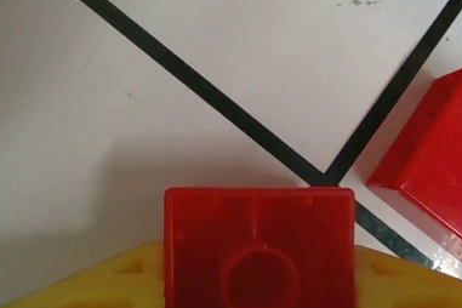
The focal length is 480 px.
The estimated depth of the red lego at (260,284) from the camera is 68mm.
